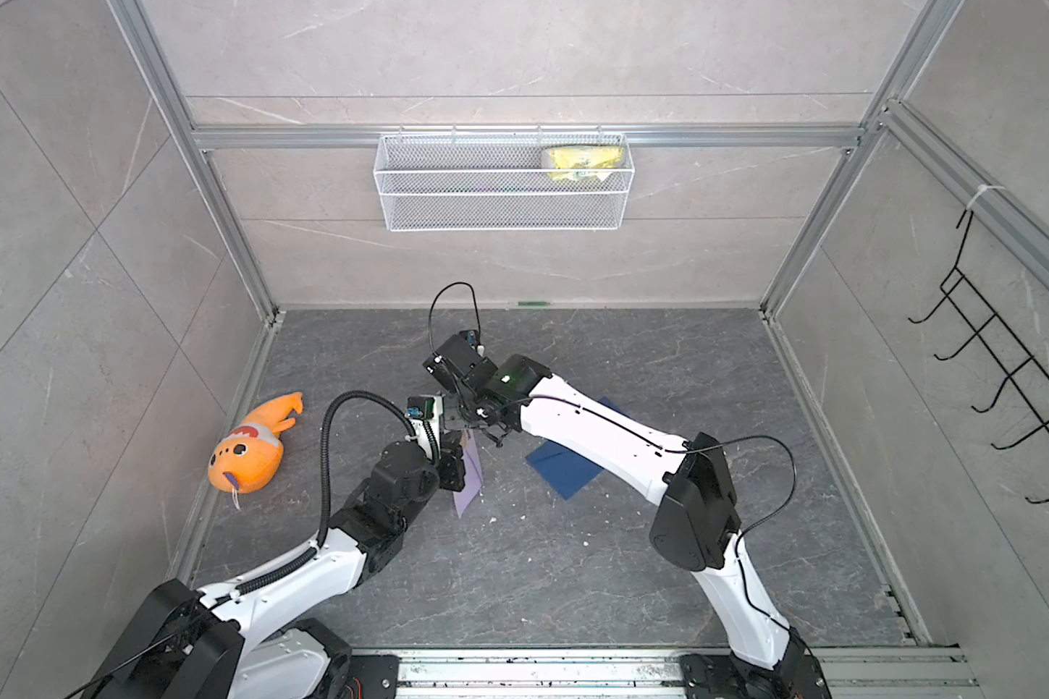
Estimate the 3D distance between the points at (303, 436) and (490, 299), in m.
0.52
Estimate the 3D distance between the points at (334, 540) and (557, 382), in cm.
31.2
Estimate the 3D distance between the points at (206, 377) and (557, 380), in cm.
74.3
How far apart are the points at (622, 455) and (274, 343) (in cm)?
91.0
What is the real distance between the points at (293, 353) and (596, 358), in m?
0.66
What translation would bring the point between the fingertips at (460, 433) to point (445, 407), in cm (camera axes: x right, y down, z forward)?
-1.7, -4.9, -7.4
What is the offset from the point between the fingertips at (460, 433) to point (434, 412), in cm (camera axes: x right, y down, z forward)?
-2.9, -4.6, -10.8
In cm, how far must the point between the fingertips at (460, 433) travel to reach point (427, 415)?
13.5
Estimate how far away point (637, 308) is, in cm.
124.6
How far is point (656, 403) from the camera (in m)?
1.07
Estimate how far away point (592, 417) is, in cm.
58.0
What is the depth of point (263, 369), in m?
1.14
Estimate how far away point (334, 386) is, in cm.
109.4
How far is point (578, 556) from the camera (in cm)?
87.0
